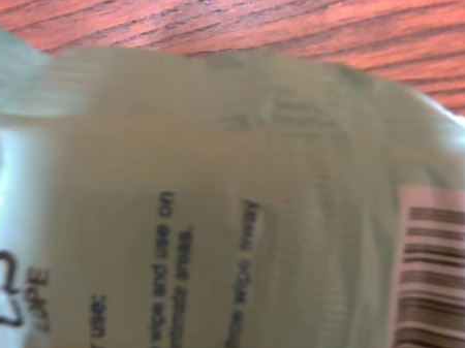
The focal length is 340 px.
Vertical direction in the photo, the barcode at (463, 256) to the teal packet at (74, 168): up.
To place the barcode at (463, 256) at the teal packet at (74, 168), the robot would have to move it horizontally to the left in the image.
